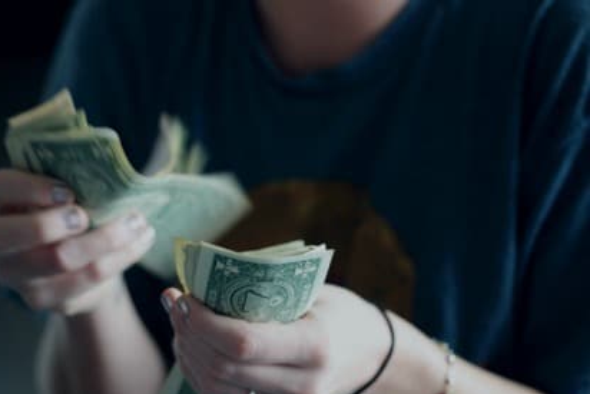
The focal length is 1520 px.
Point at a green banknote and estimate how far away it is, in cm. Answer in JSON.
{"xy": [121, 182], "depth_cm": 77.7}
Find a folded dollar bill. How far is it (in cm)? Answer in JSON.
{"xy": [239, 300], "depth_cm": 71.9}
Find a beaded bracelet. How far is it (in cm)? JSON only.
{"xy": [446, 390], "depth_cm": 79.9}
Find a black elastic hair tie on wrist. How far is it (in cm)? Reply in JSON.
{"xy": [381, 367], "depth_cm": 77.9}
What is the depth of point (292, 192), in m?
0.912
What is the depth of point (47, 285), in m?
0.843
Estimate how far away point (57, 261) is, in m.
0.825
